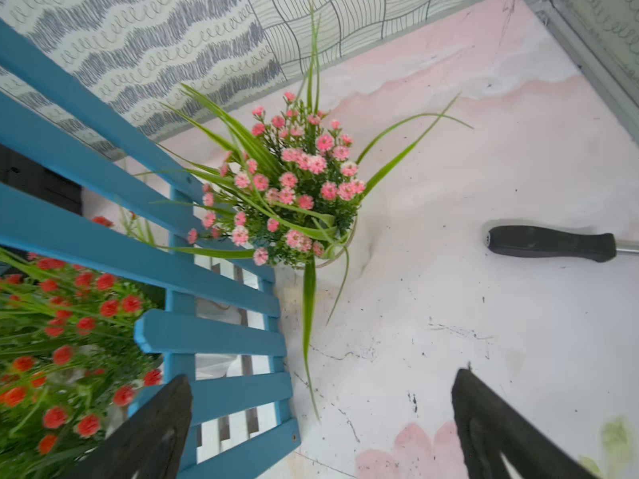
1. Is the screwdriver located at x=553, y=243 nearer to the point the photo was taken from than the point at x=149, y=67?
yes
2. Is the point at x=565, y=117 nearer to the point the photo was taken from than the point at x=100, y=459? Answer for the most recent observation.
no
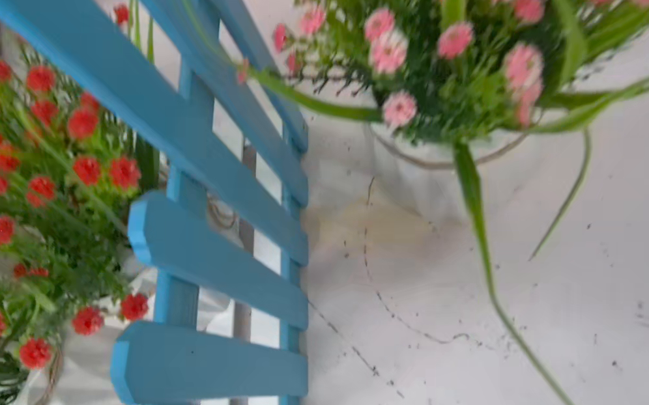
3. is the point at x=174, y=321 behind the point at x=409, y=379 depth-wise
no
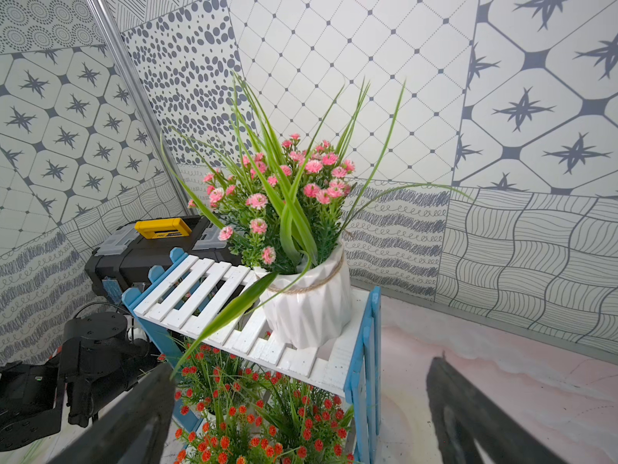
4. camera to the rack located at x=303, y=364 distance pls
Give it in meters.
0.23 metres
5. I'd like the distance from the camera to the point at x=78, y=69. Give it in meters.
0.60 metres
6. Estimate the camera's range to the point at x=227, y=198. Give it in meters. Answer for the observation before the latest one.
0.17 metres
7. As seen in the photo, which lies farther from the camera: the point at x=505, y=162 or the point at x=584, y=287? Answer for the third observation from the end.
the point at x=505, y=162
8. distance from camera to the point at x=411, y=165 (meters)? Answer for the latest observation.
0.47 metres
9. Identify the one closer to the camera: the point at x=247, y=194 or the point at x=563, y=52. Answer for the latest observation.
the point at x=247, y=194
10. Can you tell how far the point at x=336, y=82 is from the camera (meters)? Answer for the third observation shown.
0.46 metres
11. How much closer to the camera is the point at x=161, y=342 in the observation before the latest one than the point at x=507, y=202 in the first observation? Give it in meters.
0.15 metres
